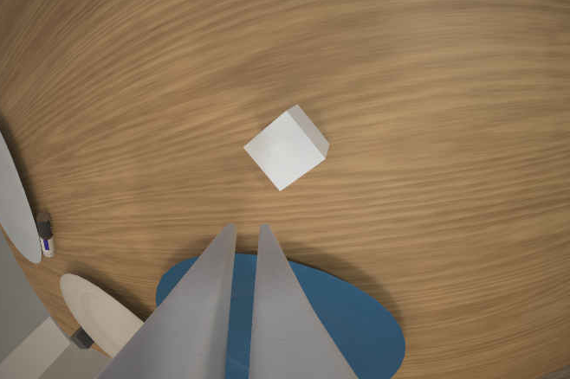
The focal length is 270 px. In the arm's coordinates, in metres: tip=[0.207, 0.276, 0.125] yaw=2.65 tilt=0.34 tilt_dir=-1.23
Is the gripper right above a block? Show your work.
Block: pixel (288, 147)
Where the gripper would land: (279, 181)
Error right in the picture ≈ 0.004 m
Error up in the picture ≈ 0.017 m
Picture right, in the arm's axes = (cos(yaw), sin(yaw)) = (cos(2.65), sin(2.65)) = (-0.882, 0.472)
Picture up, in the arm's axes = (-sin(yaw), cos(yaw)) = (-0.472, -0.882)
Move = error right · picture right + error up · picture up = 0.004 · (-0.882, 0.472) + 0.017 · (-0.472, -0.882) = (-0.012, -0.013) m
New position = tip + move = (0.207, 0.276) + (-0.012, -0.013) = (0.195, 0.263) m
Distance to move = √((-0.012)² + (-0.013)²) = 0.018 m
Lined up (within 0.02 m)? 0.018 < 0.02, so yes
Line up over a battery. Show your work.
Battery: pixel (46, 234)
Where the gripper would land: (279, 181)
Error right in the picture ≈ -0.311 m
Error up in the picture ≈ -0.111 m
Picture right, in the arm's axes = (cos(yaw), sin(yaw)) = (cos(2.65), sin(2.65)) = (-0.882, 0.472)
Picture up, in the arm's axes = (-sin(yaw), cos(yaw)) = (-0.472, -0.882)
Move = error right · picture right + error up · picture up = -0.311 · (-0.882, 0.472) + (-0.111) · (-0.472, -0.882) = (0.327, -0.049) m
New position = tip + move = (0.207, 0.276) + (0.327, -0.049) = (0.534, 0.227) m
Distance to move = √(0.327² + (-0.049)²) = 0.331 m
Lined up before the move (within 0.02 m)? 0.331 ≥ 0.02, so no
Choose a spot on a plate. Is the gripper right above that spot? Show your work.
Plate: pixel (99, 313)
Where the gripper would land: (279, 181)
Error right in the picture ≈ -0.286 m
Error up in the picture ≈ -0.254 m
Picture right, in the arm's axes = (cos(yaw), sin(yaw)) = (cos(2.65), sin(2.65)) = (-0.882, 0.472)
Picture up, in the arm's axes = (-sin(yaw), cos(yaw)) = (-0.472, -0.882)
Move = error right · picture right + error up · picture up = -0.286 · (-0.882, 0.472) + (-0.254) · (-0.472, -0.882) = (0.372, 0.089) m
New position = tip + move = (0.207, 0.276) + (0.372, 0.089) = (0.579, 0.365) m
Distance to move = √(0.372² + 0.089²) = 0.382 m
Lined up (within 0.02 m)? 0.382 ≥ 0.02, so no
